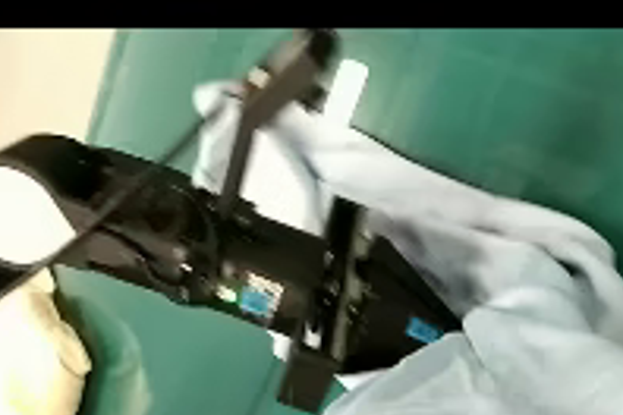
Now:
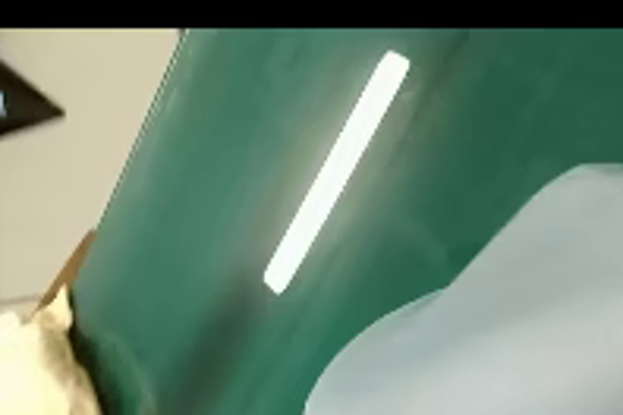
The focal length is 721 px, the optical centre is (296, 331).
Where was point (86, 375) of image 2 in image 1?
[72, 329]
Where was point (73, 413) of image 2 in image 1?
[63, 358]
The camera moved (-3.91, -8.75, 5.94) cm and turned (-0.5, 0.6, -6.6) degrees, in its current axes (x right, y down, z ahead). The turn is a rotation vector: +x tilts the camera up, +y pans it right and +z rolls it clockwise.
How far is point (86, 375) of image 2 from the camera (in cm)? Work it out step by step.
Same point in image 1: (72, 329)
Lens distortion: small
Without the rotation = (72, 329) rotated by (0.5, -0.6, 6.6) degrees = (66, 296)
Parallax in y = 296 - 375 = -79 px
Pixels from centre = 296 - 331 = -35 px
Depth = (focal length * move down - pixels from centre * move ahead) / parallax = (721 * (-8.75) - (-35) * 5.94) / (-79) = (-6308.75 - (-207.9)) / (-79) = -6100.85 / (-79) = 77.2 cm
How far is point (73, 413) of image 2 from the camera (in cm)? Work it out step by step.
Same point in image 1: (63, 358)
Lens distortion: small
Without the rotation = (63, 358) rotated by (0.5, -0.6, 6.6) degrees = (53, 324)
Parallax in y = 324 - 413 = -89 px
Pixels from centre = 324 - 331 = -7 px
Depth = (focal length * move down - pixels from centre * move ahead) / parallax = (721 * (-8.75) - (-7) * 5.94) / (-89) = (-6308.75 - (-41.58)) / (-89) = -6267.17 / (-89) = 70.4 cm
